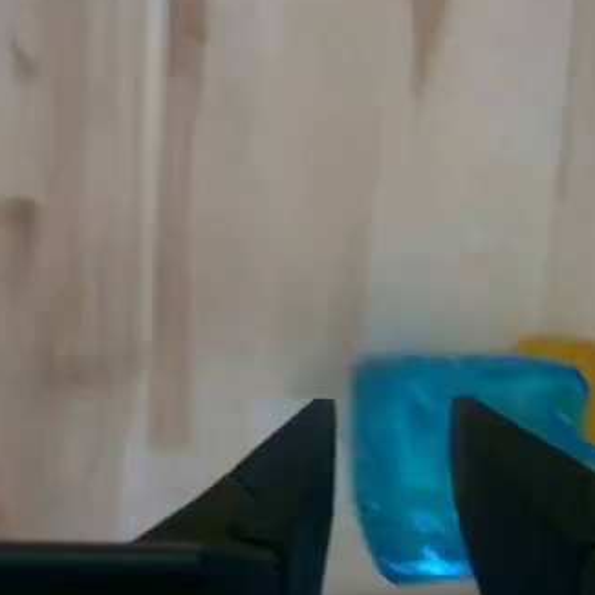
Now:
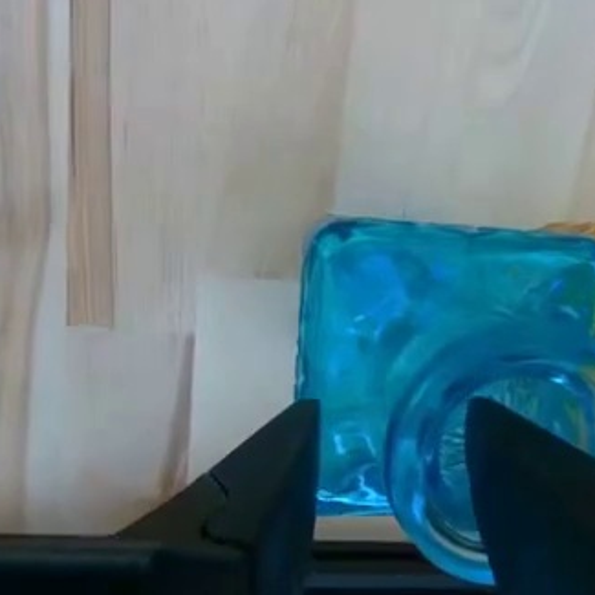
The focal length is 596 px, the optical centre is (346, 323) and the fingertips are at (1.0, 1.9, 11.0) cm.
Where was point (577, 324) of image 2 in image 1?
[571, 429]
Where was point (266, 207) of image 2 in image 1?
[308, 345]
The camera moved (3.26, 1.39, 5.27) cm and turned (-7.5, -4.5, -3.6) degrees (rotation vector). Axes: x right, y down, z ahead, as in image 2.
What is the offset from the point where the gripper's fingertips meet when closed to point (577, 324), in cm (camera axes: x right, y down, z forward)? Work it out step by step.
Same point in image 1: (571, 429)
Lens distortion: small
With the camera's turn undone = (571, 429) rotated by (7.5, 4.5, 3.6) degrees = (617, 368)
Parallax in y = 368 - 324 = 44 px
Pixels from centre = 368 - 323 = 45 px
Depth = (focal length * move down - pixels from centre * move ahead) / parallax = (596 * 1.39 - 45 * 5.27) / 44 = (828.44 - 237.15) / 44 = 591.29 / 44 = 13.4 cm
Right of the camera = (x - centre x) * depth / focal length = (577 - 346) * 13.4 / 596 = 5.2 cm
Down from the camera = (y - centre y) * depth / focal length = (324 - 323) * 13.4 / 596 = 0.0 cm
From the fingertips = (right, down, depth) - fingertips = (5.2, 0.0, 13.4) - (1.0, 1.9, 11.0) = (4.2, -1.9, 2.4) cm
Between the fingers? no
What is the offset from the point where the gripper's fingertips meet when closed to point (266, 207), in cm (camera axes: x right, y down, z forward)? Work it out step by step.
Same point in image 1: (308, 345)
Lens distortion: small
With the camera's turn undone = (308, 345) rotated by (7.5, 4.5, 3.6) degrees = (356, 266)
Parallax in x = 356 - 266 = 90 px
Pixels from centre = 356 - 346 = 10 px
Depth = (focal length * move right - pixels from centre * move ahead) / parallax = (596 * 3.26 - 10 * 5.27) / 90 = (1942.96 - 52.7) / 90 = 1890.26 / 90 = 21.0 cm
Right of the camera = (x - centre x) * depth / focal length = (266 - 346) * 21.0 / 596 = -2.8 cm
Down from the camera = (y - centre y) * depth / focal length = (207 - 323) * 21.0 / 596 = -4.1 cm
From the fingertips = (right, down, depth) - fingertips = (-2.8, -4.1, 21.0) - (1.0, 1.9, 11.0) = (-3.8, -6.0, 10.0) cm
Between the fingers? no
